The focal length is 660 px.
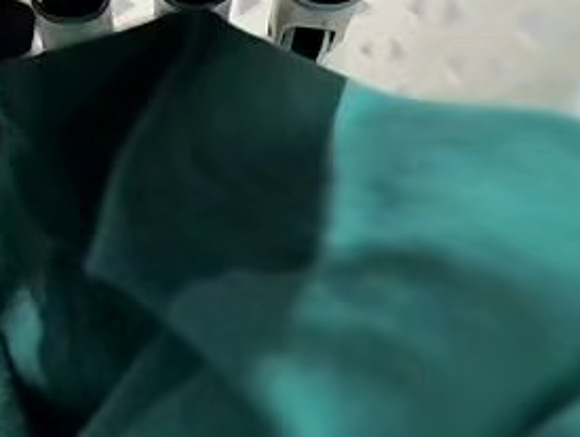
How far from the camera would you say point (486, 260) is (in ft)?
0.328

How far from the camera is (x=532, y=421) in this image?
0.094 metres

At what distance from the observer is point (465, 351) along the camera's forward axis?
0.313ft

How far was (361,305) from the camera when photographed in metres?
0.095

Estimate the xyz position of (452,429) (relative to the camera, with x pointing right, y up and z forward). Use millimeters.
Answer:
(20, -27, 90)

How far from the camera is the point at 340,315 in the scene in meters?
0.094

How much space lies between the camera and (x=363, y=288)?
96 mm

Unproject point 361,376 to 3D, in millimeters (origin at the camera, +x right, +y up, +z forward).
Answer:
(9, -21, 90)

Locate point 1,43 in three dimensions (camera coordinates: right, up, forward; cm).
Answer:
(-2.7, 1.7, 6.1)

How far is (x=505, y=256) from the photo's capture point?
100mm

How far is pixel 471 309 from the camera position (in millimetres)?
98

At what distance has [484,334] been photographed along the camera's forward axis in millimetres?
97
